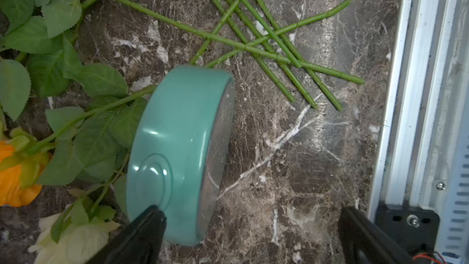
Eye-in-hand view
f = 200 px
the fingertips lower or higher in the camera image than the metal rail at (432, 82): lower
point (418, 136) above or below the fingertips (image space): above
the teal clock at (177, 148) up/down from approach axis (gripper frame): up by 0.7 inches
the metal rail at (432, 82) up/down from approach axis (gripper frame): up by 0.4 inches
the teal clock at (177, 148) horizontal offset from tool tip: left by 1.6 inches
